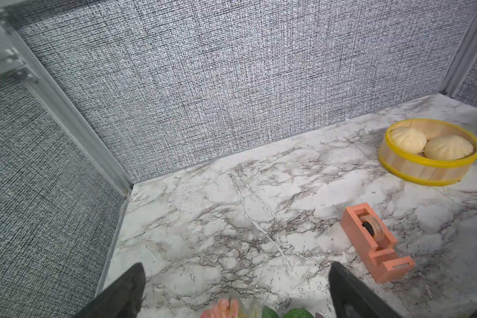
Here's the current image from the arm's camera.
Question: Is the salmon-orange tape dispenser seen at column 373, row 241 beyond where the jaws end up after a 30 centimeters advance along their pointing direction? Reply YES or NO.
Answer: NO.

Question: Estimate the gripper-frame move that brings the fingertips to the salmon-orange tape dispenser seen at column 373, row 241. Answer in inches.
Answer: 9.1 inches to the right; 5.9 inches down; 6.1 inches forward.

